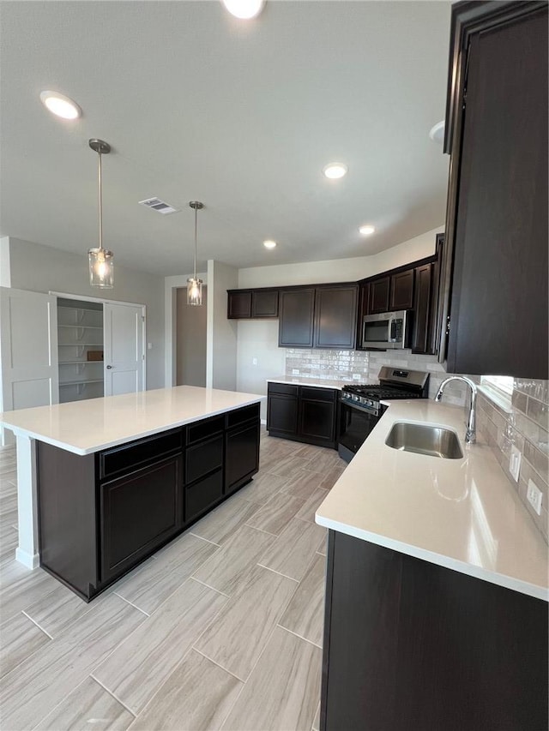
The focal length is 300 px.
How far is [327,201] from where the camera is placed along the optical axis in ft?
8.91

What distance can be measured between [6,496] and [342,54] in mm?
4015

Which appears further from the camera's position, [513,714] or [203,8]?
[203,8]

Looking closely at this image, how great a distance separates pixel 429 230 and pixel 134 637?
4.17 metres

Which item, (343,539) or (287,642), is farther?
(287,642)

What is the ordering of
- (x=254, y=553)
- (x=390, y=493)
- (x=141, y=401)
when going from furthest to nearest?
1. (x=141, y=401)
2. (x=254, y=553)
3. (x=390, y=493)

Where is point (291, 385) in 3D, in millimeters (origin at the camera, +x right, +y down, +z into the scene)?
(244, 287, 4336)

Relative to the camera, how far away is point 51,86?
151cm

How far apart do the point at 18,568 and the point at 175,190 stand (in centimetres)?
299

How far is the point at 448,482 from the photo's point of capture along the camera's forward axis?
1236 millimetres

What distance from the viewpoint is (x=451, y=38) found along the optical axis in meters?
0.73

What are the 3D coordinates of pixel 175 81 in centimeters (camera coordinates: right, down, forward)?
(-48, -138, 145)

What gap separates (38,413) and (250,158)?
229 cm

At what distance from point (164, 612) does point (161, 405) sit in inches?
53.0

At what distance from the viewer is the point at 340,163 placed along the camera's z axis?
2.10 m

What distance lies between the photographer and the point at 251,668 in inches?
53.2

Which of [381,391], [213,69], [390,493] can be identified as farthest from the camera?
[381,391]

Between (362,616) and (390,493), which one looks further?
(390,493)

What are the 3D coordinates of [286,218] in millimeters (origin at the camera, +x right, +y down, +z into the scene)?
(130, -1533, 3111)

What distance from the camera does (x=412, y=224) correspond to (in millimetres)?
3174

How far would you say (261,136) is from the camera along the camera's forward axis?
1845 millimetres

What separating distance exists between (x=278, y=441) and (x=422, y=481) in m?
3.32

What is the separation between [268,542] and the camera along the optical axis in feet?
7.27
